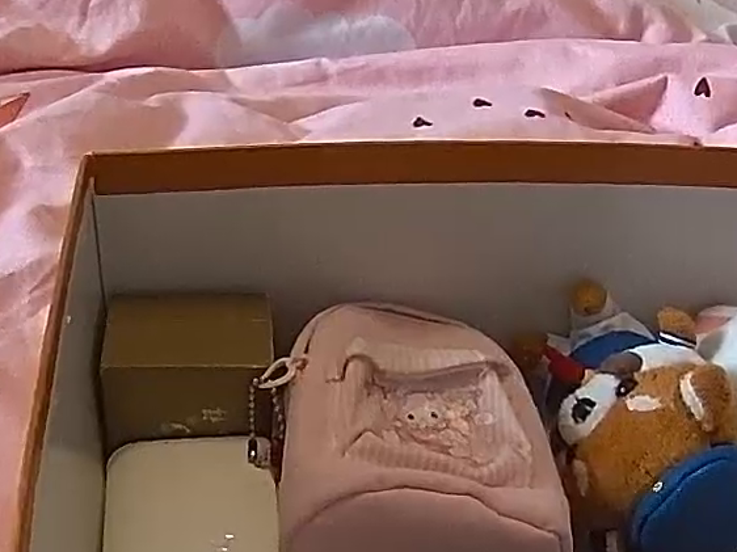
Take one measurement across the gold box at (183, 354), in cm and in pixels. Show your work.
Physical span ≈ 5.3 cm
Edges: (177, 292), (193, 438)
Span in pixels = √((193 - 177)² + (438 - 292)²) = 147 px
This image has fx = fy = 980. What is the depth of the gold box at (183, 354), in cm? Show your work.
Depth = focal length · physical span / span in pixels = 980 · 5.3 / 147 = 35.3 cm
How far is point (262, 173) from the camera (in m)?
0.33
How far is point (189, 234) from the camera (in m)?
0.34
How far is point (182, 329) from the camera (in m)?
0.34
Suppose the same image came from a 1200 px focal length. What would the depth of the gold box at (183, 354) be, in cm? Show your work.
Depth = focal length · physical span / span in pixels = 1200 · 5.3 / 147 = 43.3 cm
